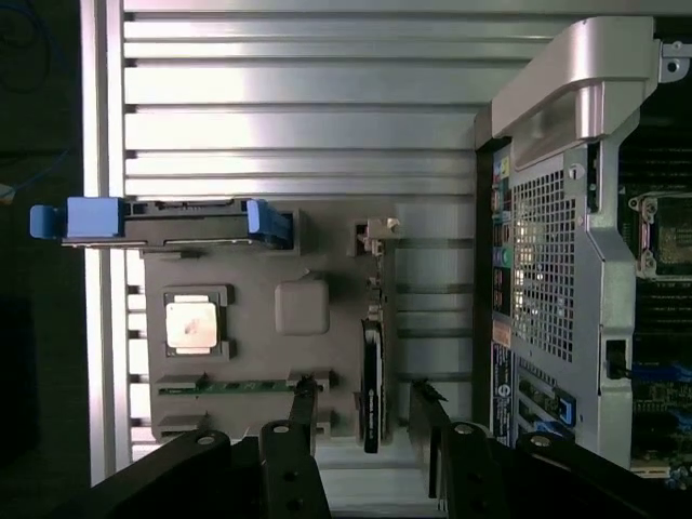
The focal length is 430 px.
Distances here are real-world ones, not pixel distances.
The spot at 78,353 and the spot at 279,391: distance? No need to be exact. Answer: Going straight from the spot at 78,353 to the spot at 279,391 covers 44 in.
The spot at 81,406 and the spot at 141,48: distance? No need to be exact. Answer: Going straight from the spot at 81,406 to the spot at 141,48 covers 46 in.
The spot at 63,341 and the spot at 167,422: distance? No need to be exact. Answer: Going straight from the spot at 63,341 to the spot at 167,422 covers 42 in.
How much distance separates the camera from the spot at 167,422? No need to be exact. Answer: Measured from the camera, the spot at 167,422 is 14 in away.
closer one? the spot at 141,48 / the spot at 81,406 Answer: Comparing how far the spot at 141,48 and the spot at 81,406 are from the camera, the nearer is the spot at 141,48.
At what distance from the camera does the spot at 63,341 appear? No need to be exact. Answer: From the viewpoint of this photo, the spot at 63,341 is 47 in away.
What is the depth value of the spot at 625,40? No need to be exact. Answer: The image puts the spot at 625,40 at a depth of 8 in.
